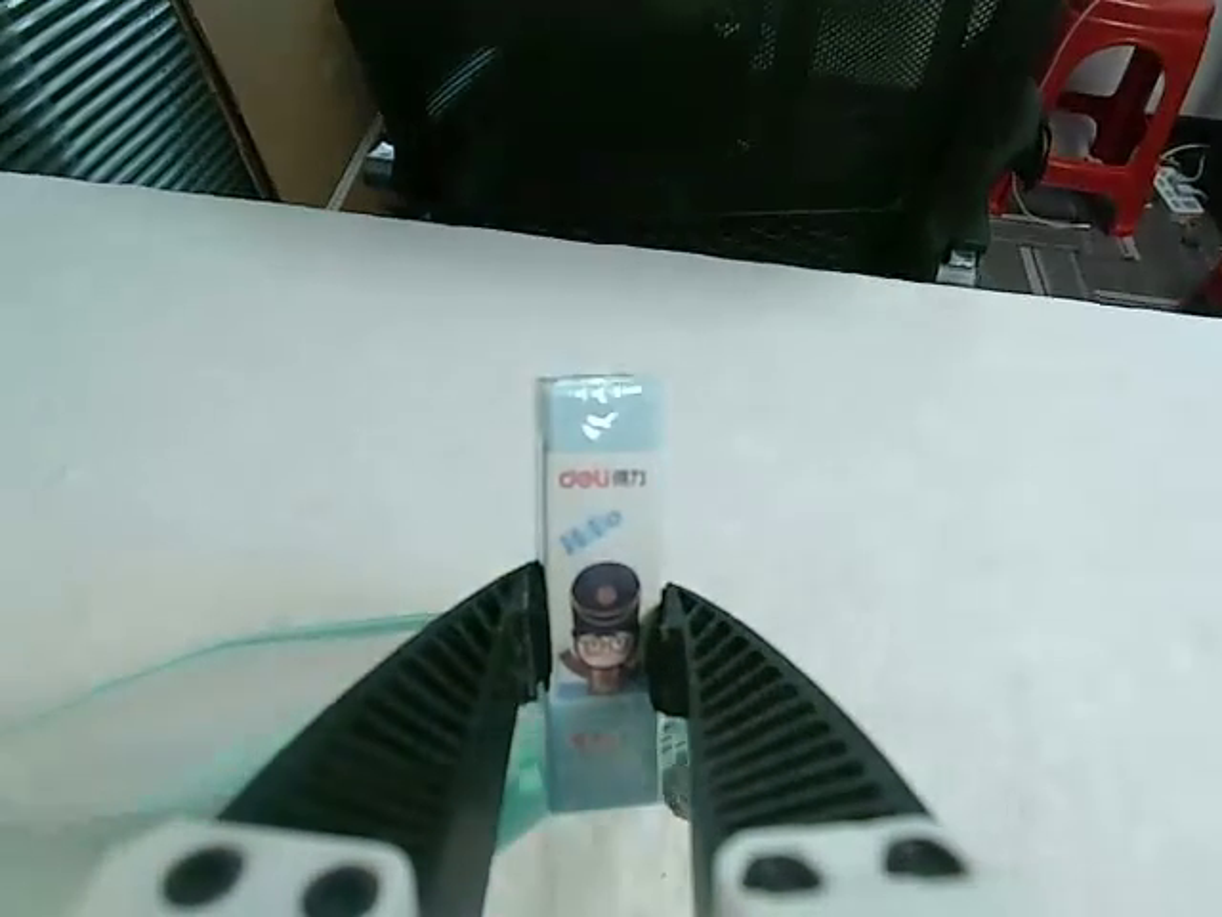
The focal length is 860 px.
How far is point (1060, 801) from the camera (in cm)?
28.5
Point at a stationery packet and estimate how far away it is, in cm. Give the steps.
Location: (598, 497)
Opposite edges: (548, 593), (657, 593)
Size in the image = 657 - 548 = 109 px
Actual size ~ 1.7 cm
Distance from the camera = focal length * actual size / size in the image = 860 * 1.7 / 109 = 13.4 cm
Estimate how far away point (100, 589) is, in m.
0.327
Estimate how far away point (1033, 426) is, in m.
0.398
